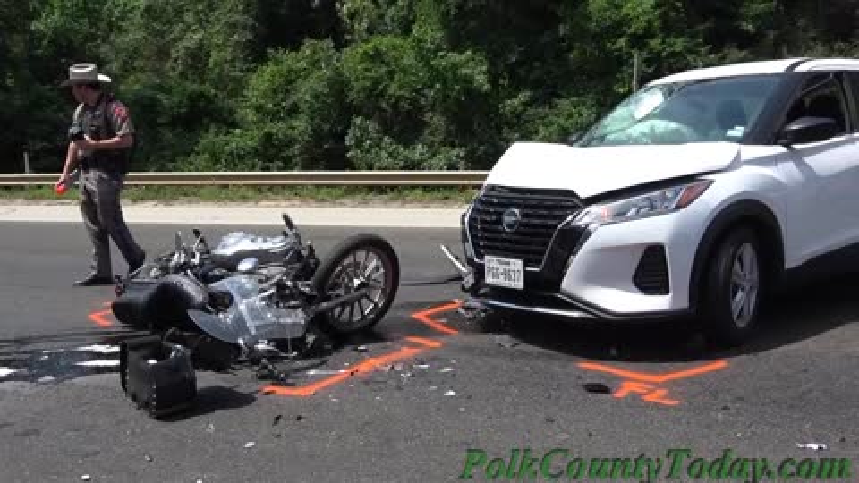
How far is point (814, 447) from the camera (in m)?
4.67
